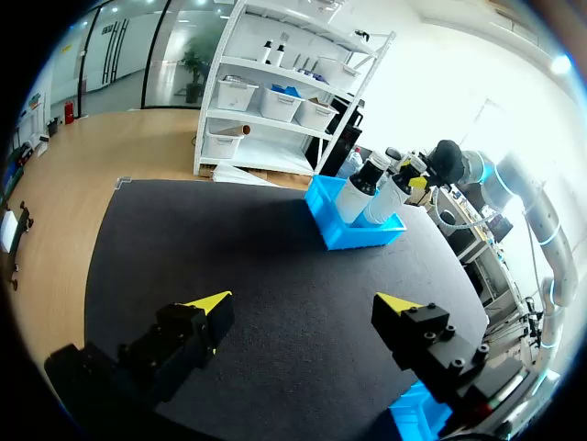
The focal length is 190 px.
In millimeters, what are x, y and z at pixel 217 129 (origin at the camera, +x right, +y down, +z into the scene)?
(-724, -816, 1403)

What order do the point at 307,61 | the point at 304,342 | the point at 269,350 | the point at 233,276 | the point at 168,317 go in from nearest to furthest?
the point at 168,317, the point at 269,350, the point at 304,342, the point at 233,276, the point at 307,61

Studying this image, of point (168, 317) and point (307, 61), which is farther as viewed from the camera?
point (307, 61)

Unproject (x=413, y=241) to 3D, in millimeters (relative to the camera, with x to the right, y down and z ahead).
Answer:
(383, 58, 587)

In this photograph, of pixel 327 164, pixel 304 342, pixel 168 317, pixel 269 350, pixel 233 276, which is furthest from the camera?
pixel 327 164

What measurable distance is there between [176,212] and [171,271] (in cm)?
12.0

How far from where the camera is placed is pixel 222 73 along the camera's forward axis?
1179 millimetres

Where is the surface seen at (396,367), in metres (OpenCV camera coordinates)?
(0.181, 0.273, 0.262)

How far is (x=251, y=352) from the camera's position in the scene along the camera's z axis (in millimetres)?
212

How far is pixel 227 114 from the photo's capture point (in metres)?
1.123

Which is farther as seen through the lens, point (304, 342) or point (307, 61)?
point (307, 61)

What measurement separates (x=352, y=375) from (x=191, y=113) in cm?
311.7

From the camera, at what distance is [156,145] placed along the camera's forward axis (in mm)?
1474

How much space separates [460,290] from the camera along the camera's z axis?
20.96 inches

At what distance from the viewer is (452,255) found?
0.690 m

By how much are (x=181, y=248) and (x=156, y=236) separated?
0.053 meters

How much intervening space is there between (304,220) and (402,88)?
2330mm

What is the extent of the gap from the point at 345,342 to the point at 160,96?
10.860ft

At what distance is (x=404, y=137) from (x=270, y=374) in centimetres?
281.7

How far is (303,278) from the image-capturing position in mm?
330

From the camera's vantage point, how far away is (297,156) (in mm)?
1882

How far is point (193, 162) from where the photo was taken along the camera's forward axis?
60.52 inches

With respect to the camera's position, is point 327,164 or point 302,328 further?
point 327,164
